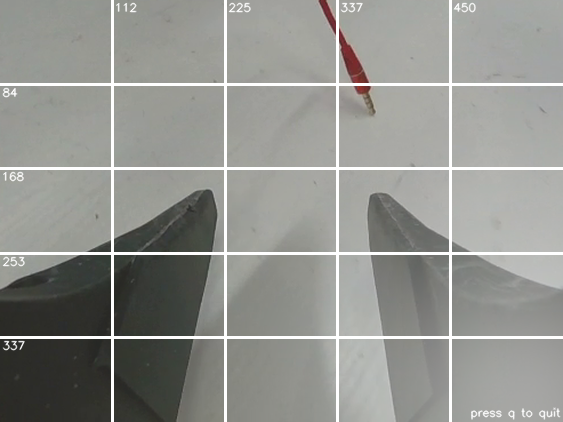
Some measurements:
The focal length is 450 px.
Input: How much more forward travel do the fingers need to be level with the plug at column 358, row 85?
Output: 7.9 cm
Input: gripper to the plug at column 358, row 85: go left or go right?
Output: right
